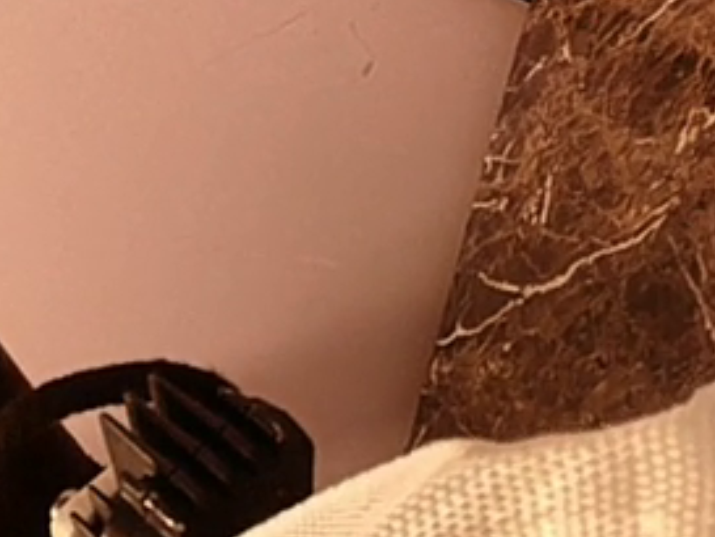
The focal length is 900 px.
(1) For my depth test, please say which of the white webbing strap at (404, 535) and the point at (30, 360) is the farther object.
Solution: The point at (30, 360) is further.
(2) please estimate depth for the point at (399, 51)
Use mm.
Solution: 805 millimetres.
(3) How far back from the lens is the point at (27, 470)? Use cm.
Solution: Looks like 20.4 centimetres.
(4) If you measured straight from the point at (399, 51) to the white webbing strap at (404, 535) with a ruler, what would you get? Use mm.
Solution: Somewhere around 760 millimetres.
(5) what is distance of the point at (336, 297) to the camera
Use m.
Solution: I'd say 0.755 metres.
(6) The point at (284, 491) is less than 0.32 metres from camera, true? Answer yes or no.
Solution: yes
